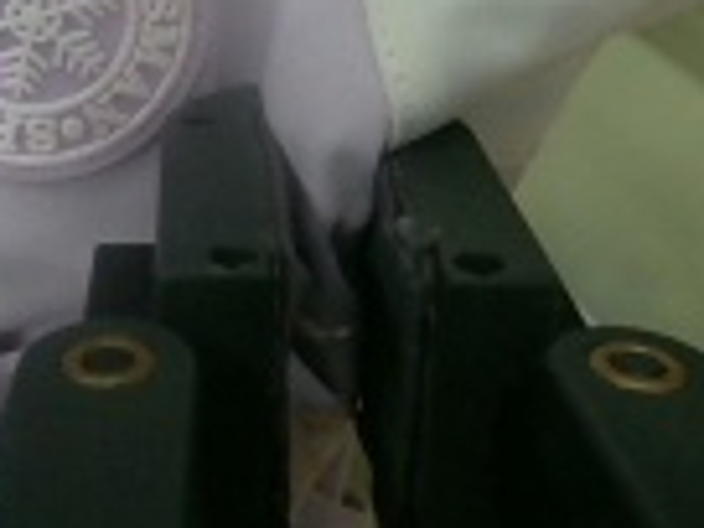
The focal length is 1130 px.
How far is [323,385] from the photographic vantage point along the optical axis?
0.320 ft

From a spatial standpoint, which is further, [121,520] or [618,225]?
[618,225]

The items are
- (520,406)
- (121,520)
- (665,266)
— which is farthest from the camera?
(665,266)

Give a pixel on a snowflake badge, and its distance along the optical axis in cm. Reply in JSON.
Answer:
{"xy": [33, 7], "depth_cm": 8.7}

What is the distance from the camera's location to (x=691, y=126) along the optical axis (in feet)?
0.913

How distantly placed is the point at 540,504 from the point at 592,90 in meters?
0.220

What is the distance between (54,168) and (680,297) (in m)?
0.196

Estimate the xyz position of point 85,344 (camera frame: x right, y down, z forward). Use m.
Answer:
(-0.017, 0.005, 0.070)

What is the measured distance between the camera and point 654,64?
285mm

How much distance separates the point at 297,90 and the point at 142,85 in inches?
0.53

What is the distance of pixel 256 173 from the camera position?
8.7cm

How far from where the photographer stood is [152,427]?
6.3 centimetres

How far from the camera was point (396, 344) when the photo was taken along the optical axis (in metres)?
0.085

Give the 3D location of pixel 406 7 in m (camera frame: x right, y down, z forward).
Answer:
(0.004, -0.021, 0.093)

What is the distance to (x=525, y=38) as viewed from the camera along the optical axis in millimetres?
95

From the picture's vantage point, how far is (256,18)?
0.094 m

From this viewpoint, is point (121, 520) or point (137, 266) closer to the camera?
point (121, 520)

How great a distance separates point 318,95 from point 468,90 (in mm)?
13
